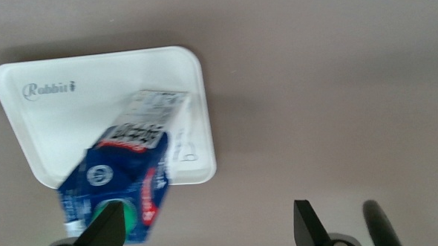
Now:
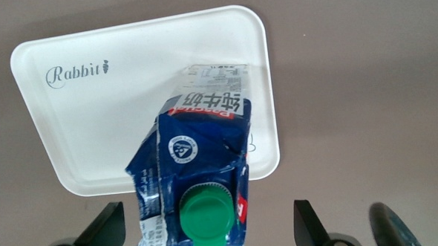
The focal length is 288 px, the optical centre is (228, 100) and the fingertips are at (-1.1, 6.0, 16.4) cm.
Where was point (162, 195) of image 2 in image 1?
[80, 208]
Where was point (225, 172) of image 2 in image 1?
[126, 193]
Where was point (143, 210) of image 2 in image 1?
[69, 216]
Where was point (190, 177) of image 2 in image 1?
[102, 196]
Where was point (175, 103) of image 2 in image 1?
[107, 135]
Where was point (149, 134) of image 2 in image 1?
[81, 161]
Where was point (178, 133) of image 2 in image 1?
[99, 163]
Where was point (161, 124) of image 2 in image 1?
[87, 156]
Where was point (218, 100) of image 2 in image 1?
[141, 133]
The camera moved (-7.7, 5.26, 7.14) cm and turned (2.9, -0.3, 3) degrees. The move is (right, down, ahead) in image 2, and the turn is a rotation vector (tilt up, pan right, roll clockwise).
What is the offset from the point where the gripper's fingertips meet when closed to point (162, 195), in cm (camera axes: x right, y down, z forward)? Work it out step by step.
Match in image 1: (80, 208)
Lens distortion: small
With the camera's turn undone = (80, 208) rotated by (-2.9, 0.3, -3) degrees = (85, 232)
Parallax in x = 85 - 162 = -77 px
Pixels from centre = 85 - 228 = -143 px
Depth = (focal length * move right - pixels from centre * move ahead) / parallax = (288 * (-7.7) - (-143) * 7.14) / (-77) = (-2217.6 - (-1021.02)) / (-77) = -1196.58 / (-77) = 15.5 cm
Right of the camera = (x - centre x) * depth / focal length = (162 - 228) * 15.5 / 288 = -3.6 cm
Down from the camera = (y - centre y) * depth / focal length = (195 - 100) * 15.5 / 288 = 5.1 cm
From the fingertips = (right, down, depth) - fingertips = (-3.6, 5.1, 15.5) - (-1.1, 6.0, 16.4) = (-2.5, -0.9, -0.9) cm
Between the fingers? maybe
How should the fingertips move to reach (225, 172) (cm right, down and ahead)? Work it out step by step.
Match in image 1: (126, 193)
Lens distortion: small
With the camera's turn undone = (126, 193) rotated by (-2.9, 0.3, -3) degrees = (131, 214)
Parallax in x = 131 - 225 = -94 px
Pixels from centre = 131 - 228 = -97 px
Depth = (focal length * move right - pixels from centre * move ahead) / parallax = (288 * (-7.7) - (-97) * 7.14) / (-94) = (-2217.6 - (-692.58)) / (-94) = -1525.02 / (-94) = 16.2 cm
Right of the camera = (x - centre x) * depth / focal length = (225 - 228) * 16.2 / 288 = -0.2 cm
Down from the camera = (y - centre y) * depth / focal length = (172 - 100) * 16.2 / 288 = 4.0 cm
From the fingertips = (right, down, depth) - fingertips = (-0.2, 4.0, 16.2) - (-1.1, 6.0, 16.4) = (0.9, -2.0, -0.2) cm
Between the fingers? no
